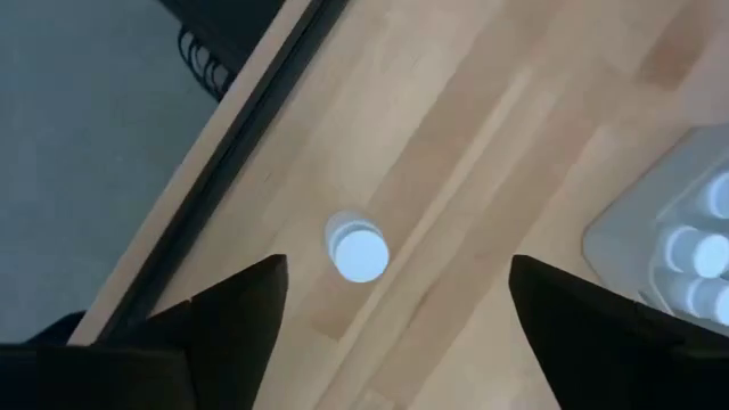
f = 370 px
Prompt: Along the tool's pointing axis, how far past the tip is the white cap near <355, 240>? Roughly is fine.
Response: 12 cm

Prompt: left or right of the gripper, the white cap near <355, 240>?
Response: left

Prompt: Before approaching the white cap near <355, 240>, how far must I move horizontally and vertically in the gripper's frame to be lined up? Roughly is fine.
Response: left 2 cm; down 5 cm

